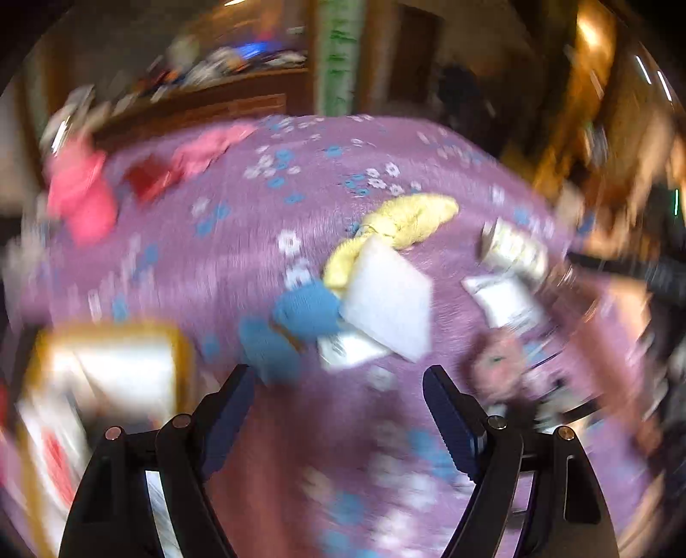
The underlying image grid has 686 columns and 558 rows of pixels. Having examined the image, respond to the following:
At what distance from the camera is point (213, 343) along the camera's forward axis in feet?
0.56

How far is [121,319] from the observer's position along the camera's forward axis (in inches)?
6.92

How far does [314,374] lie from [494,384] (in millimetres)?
121

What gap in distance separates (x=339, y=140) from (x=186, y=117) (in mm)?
781

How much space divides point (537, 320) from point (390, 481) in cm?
20.5

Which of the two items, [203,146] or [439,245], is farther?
[203,146]

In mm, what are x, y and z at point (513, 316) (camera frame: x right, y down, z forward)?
(160, 19, 203)

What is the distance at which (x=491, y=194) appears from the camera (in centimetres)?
32.4

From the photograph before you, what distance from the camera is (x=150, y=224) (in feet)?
0.83

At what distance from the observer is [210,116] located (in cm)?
76.1

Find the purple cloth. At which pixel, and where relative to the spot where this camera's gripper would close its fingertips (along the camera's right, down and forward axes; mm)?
(240,240), offset (-94, -88, 107)

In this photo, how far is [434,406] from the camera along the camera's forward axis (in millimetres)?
97

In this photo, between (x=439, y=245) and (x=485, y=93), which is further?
(x=485, y=93)

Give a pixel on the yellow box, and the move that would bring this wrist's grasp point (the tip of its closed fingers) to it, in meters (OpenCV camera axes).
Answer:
[180,348], offset (-0.094, -0.004, 0.005)

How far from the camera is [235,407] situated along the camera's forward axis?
0.09 metres

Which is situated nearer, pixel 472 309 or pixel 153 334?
pixel 153 334

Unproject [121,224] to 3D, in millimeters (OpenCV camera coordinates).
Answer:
(-289, -96, 253)

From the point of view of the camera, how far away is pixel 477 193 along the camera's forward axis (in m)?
0.33

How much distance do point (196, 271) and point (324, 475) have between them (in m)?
0.19
